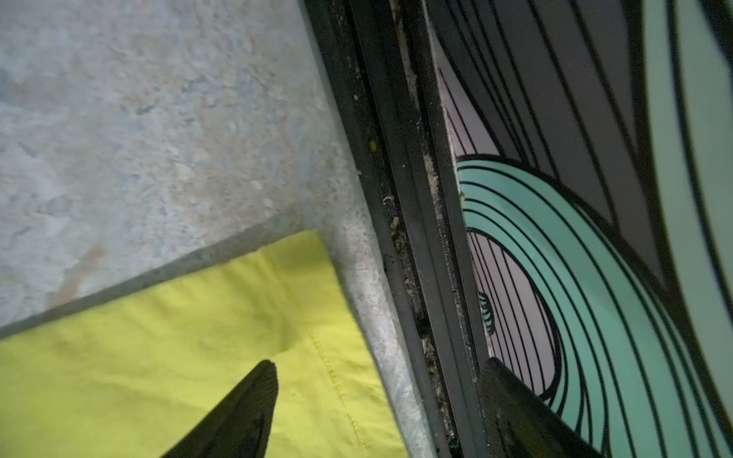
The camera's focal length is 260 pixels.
[request] Tell me the distance between the point at (77, 71) and the point at (144, 318). Report lengths in centimeters.
[reply] 7.6 centimetres
[request] Can you measure the point at (545, 391) to the point at (230, 255), in centimeters?
[reply] 17.3 centimetres
[request] What depth does the camera see the point at (77, 71) at, in centimeters?
[reply] 7.7 centimetres
[request] Need depth of the point at (120, 317) from the camera. Report lengths in centimeters.
[reply] 9.0 centimetres
[request] Who's closer to the camera, the point at (230, 255) or the point at (545, 391)?
[reply] The point at (230, 255)
[request] Report the depth value at the point at (373, 174). Report lengths in centimeters.
[reply] 10.4 centimetres
